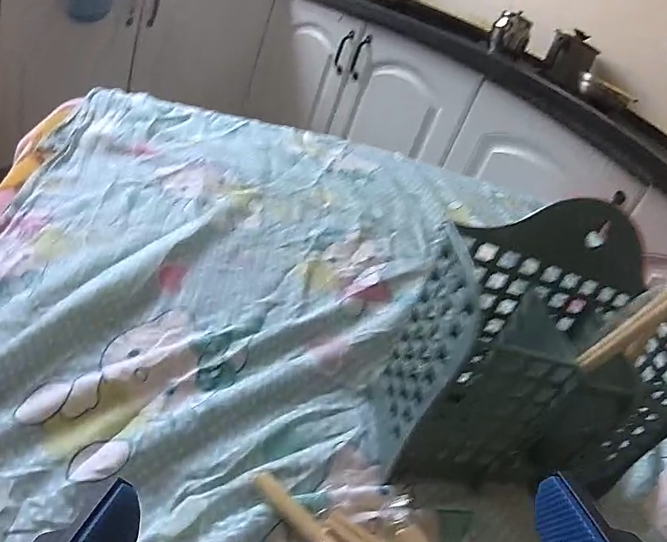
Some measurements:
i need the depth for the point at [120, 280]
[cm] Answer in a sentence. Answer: In this image, the depth of the point at [120, 280] is roughly 28.7 cm.
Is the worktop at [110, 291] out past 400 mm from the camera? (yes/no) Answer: No.
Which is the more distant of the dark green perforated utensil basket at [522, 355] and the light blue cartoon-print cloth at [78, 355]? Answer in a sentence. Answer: Between the dark green perforated utensil basket at [522, 355] and the light blue cartoon-print cloth at [78, 355], the more distant from the lens is the light blue cartoon-print cloth.
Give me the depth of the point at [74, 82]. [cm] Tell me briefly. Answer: The point at [74, 82] sits 117.1 cm from the camera.
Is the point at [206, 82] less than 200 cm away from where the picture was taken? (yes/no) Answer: Yes.
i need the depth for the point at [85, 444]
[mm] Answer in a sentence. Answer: The point at [85, 444] lies at roughly 203 mm from the camera.
